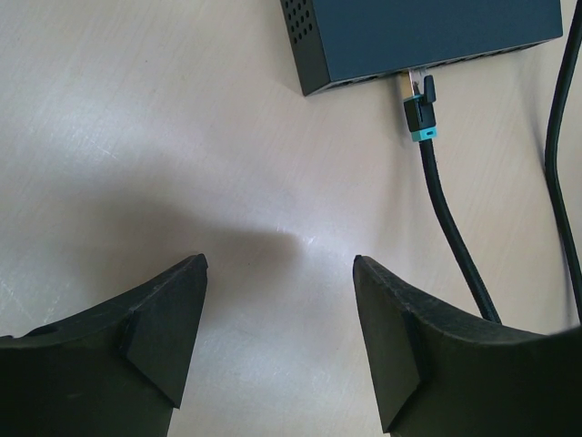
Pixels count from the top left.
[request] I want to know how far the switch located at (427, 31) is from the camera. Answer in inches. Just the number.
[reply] 6.3
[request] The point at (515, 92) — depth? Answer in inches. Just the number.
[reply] 8.7
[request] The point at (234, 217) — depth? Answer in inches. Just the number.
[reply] 6.2
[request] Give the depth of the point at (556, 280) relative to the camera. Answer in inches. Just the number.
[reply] 10.1
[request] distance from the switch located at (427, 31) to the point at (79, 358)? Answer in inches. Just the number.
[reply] 7.0
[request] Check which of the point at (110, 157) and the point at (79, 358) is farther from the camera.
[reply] point at (110, 157)
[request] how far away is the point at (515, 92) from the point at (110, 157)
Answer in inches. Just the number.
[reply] 9.2
